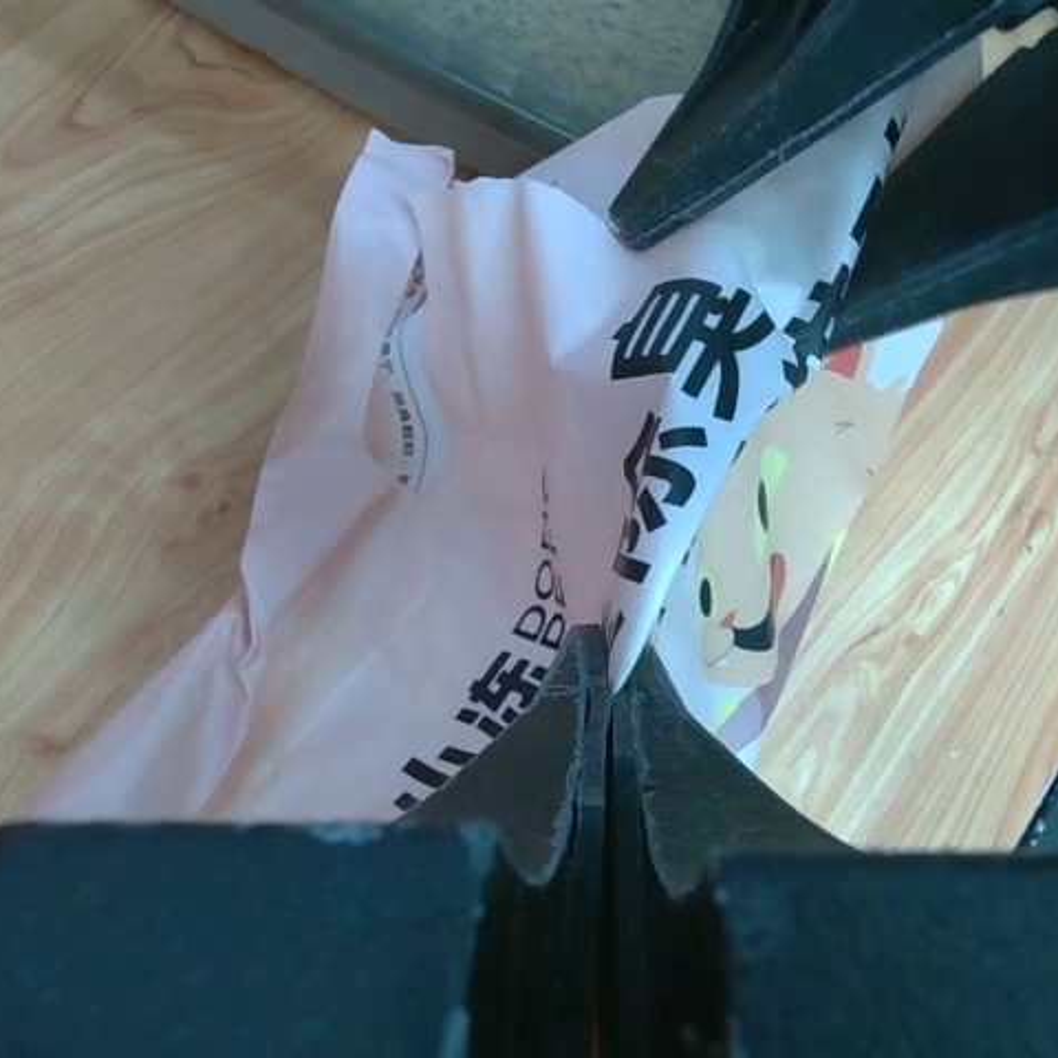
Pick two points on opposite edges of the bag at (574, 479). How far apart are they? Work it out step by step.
Physical span ≈ 12.9 cm
Edge pixels: (309, 348), (814, 598)
Apparent span = √((814 - 309)² + (598 - 348)²) = 563 px
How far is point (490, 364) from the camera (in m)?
0.16
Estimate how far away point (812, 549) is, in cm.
23.1
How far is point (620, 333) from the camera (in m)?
0.14
